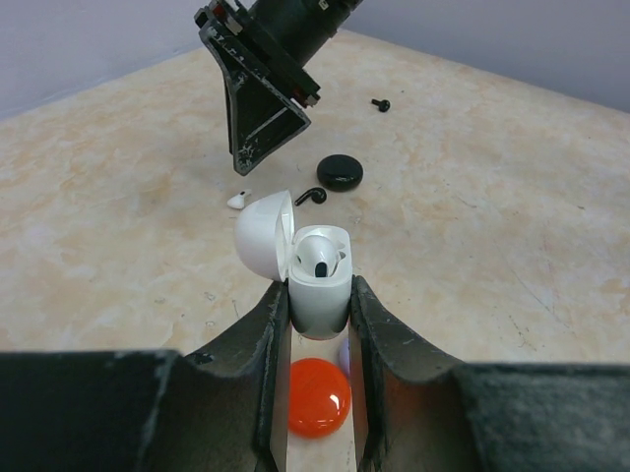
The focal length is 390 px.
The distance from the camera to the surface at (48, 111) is 19.1 in.
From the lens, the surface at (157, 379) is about 1.3 in away.
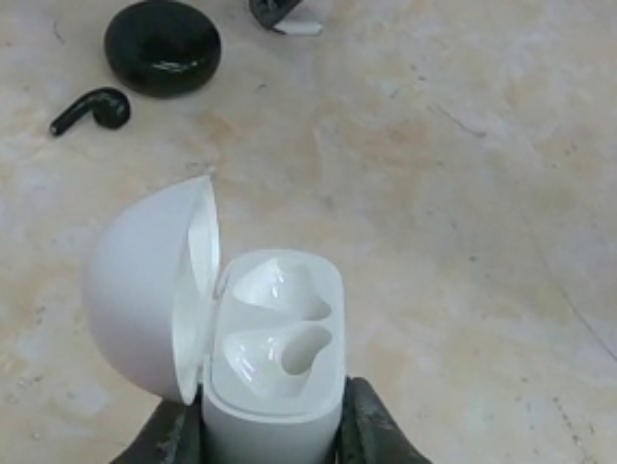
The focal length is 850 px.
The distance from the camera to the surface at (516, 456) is 11.2 in.
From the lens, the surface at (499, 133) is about 15.3 in away.
